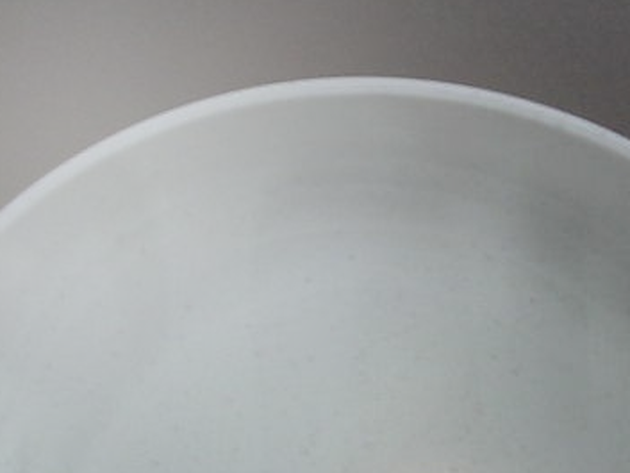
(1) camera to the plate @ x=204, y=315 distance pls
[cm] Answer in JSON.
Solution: {"value_cm": 17.1}
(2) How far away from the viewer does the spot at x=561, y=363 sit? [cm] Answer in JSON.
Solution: {"value_cm": 16.4}
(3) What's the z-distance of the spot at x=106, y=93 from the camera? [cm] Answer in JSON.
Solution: {"value_cm": 17.4}
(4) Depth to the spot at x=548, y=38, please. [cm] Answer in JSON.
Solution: {"value_cm": 16.3}
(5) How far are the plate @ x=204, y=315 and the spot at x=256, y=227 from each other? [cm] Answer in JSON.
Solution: {"value_cm": 2.2}
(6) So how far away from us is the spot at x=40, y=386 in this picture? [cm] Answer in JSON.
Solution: {"value_cm": 16.8}
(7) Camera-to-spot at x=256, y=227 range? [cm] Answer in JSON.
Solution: {"value_cm": 16.5}
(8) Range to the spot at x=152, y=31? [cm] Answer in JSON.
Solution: {"value_cm": 17.2}
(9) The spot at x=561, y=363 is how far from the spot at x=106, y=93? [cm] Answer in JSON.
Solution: {"value_cm": 10.9}
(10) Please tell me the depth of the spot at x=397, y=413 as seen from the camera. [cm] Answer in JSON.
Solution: {"value_cm": 16.8}
